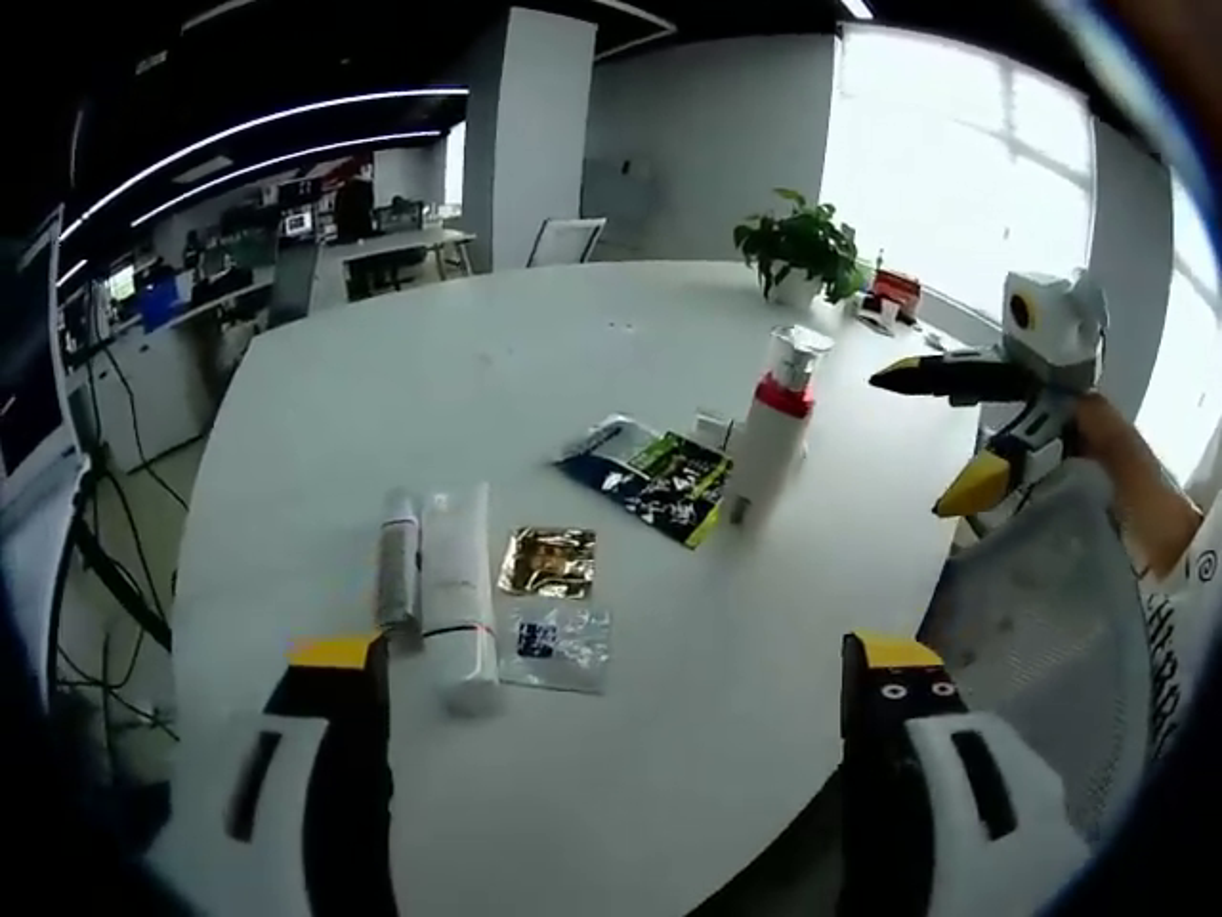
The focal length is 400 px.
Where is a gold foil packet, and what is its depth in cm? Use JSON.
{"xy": [548, 562], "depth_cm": 27.6}
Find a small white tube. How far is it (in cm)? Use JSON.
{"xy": [455, 581], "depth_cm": 22.2}
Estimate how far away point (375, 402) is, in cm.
43.4
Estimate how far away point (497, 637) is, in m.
0.224
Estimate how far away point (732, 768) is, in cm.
16.6
